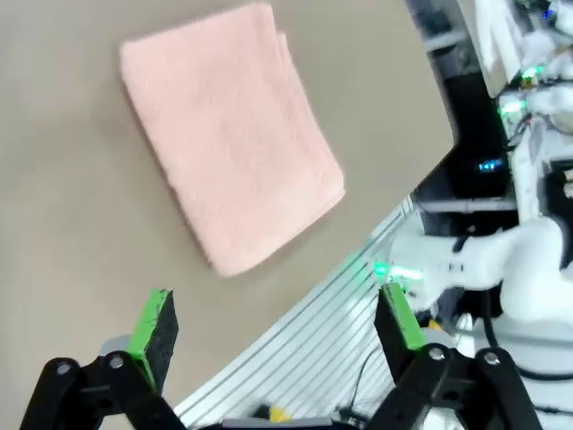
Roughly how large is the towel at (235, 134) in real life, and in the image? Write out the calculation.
Physical size ≈ 25.5 cm
Edges: (190, 24), (281, 245)
Size in pixels = √((281 − 190)² + (245 − 24)²) = 239 px
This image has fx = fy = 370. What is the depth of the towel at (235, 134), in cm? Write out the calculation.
Depth = focal length × physical size / size in pixels = 370 × 25.5 / 239 = 39.5 cm
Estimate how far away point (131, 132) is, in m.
0.359
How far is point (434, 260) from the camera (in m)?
0.744
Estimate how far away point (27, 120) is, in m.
0.292
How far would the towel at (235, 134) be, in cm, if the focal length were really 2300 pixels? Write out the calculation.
Depth = focal length × physical size / size in pixels = 2300 × 25.5 / 239 = 245.4 cm
